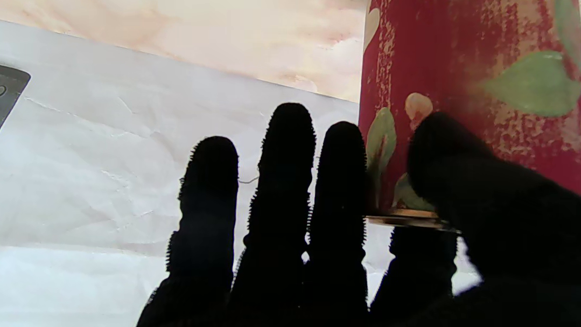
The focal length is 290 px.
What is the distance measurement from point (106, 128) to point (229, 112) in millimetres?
139

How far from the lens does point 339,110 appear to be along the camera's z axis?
412 mm

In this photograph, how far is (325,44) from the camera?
27.6 centimetres

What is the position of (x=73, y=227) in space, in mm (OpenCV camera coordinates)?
(-216, 64, 299)

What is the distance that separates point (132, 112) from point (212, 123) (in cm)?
9.0

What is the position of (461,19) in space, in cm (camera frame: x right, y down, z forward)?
(6.1, -5.1, 10.2)

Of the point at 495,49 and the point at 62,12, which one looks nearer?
the point at 495,49

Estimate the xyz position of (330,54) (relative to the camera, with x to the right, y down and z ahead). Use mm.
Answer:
(40, -107, 288)

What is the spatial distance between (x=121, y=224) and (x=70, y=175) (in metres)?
0.071

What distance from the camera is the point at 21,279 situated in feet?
0.896

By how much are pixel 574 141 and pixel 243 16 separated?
0.239 metres

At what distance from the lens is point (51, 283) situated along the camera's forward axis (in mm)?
281

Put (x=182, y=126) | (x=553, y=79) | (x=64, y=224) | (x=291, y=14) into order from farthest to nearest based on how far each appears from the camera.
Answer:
(x=182, y=126)
(x=64, y=224)
(x=291, y=14)
(x=553, y=79)

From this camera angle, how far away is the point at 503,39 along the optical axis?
0.318 feet

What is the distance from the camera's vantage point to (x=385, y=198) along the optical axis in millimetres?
101

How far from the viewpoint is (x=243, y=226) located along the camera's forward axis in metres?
0.360

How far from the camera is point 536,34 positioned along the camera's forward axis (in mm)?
96

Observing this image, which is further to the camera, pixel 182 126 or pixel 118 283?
pixel 182 126

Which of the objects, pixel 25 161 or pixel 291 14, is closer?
pixel 291 14

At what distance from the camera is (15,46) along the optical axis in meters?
0.313

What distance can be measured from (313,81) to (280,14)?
0.350 feet

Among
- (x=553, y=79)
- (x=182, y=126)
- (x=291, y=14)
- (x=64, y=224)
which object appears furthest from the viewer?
(x=182, y=126)
